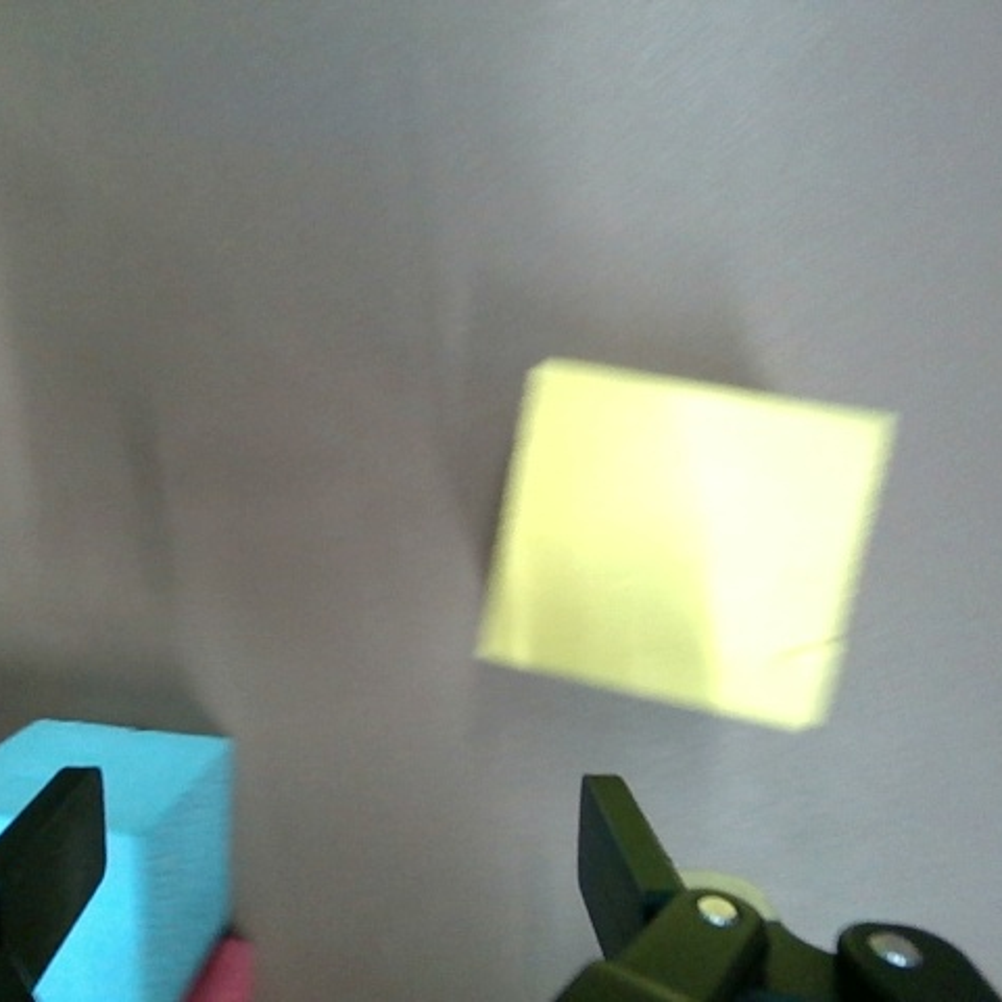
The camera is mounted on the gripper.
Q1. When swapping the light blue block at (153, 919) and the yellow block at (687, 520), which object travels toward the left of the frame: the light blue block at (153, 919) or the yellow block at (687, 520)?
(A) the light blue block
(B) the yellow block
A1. B

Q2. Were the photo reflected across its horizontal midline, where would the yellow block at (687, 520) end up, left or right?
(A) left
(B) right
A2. B

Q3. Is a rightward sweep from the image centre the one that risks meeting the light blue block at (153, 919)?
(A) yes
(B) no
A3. B

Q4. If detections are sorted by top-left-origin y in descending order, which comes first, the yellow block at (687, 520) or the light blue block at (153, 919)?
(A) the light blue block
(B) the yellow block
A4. A

